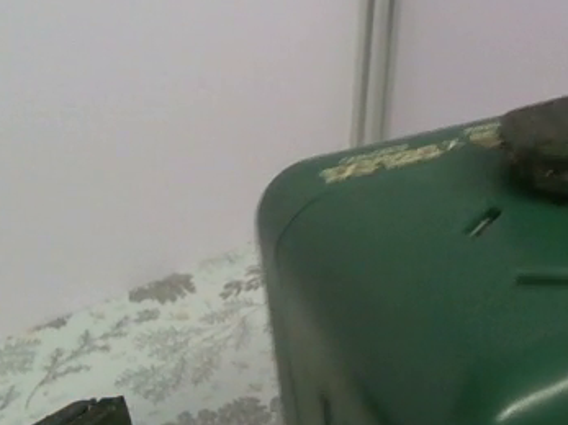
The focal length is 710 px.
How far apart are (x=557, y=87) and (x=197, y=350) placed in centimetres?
36.9

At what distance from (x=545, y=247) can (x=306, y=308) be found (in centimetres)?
3.0

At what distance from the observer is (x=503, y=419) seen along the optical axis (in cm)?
6.3

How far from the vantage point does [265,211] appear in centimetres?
10.2

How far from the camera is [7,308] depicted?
592 mm

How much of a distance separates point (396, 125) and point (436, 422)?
2.269ft

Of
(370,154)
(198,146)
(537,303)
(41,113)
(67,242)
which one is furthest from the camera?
(198,146)

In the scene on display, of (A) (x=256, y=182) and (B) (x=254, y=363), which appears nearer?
(B) (x=254, y=363)

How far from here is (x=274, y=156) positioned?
27.79 inches

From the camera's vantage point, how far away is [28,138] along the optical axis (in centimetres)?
54.8

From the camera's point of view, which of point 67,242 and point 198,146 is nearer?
point 67,242

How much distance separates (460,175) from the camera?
0.304 ft

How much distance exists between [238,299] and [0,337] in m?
0.178

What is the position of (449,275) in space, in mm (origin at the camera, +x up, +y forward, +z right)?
(-7, 77, 18)

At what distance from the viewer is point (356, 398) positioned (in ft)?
0.253

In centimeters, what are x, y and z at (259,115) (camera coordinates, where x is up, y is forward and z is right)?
(9.0, 67.3, -2.0)

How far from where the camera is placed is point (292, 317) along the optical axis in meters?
0.094

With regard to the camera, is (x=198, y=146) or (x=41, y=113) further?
(x=198, y=146)

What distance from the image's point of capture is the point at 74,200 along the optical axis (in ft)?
1.939

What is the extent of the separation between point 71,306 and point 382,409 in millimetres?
586

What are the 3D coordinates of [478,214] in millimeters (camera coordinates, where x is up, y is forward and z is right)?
(0, 84, 24)

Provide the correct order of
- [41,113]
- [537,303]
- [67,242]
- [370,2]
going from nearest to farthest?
1. [537,303]
2. [41,113]
3. [67,242]
4. [370,2]
